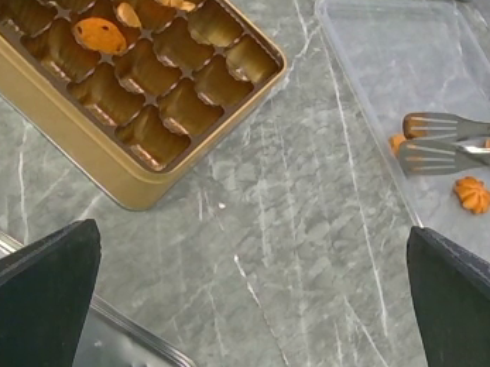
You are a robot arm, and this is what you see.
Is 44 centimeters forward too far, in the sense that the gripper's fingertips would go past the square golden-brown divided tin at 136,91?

Yes

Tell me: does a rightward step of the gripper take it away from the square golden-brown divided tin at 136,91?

Yes

